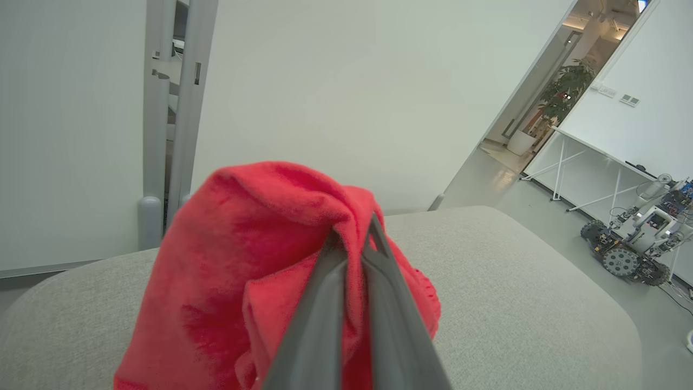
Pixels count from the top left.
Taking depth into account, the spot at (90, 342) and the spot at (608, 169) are 380 cm apart.
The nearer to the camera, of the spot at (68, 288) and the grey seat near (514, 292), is the spot at (68, 288).
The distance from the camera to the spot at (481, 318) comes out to 37 cm.
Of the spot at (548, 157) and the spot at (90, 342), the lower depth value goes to the spot at (90, 342).
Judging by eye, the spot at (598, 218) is 271 cm from the camera.
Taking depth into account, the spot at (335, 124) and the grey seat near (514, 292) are 49 cm apart.
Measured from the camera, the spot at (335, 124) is 63 cm away.
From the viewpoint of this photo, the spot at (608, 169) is 263 cm away.
